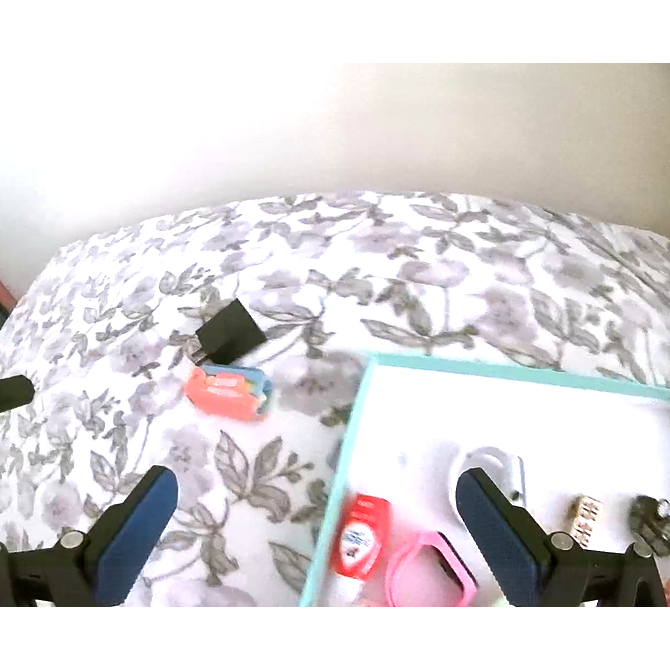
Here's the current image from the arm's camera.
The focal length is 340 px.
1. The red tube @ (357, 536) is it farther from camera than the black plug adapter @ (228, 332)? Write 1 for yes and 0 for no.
0
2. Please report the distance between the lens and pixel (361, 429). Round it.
approx. 22 cm
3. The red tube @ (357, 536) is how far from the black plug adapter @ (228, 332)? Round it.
approx. 19 cm
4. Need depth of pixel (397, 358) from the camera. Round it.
approx. 23 cm
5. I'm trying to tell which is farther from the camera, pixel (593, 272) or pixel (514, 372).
pixel (593, 272)
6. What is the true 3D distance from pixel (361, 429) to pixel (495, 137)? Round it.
approx. 40 cm
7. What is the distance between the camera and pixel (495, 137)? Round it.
approx. 35 cm
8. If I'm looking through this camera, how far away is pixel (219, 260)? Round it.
approx. 40 cm
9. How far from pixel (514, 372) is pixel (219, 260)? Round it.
approx. 35 cm
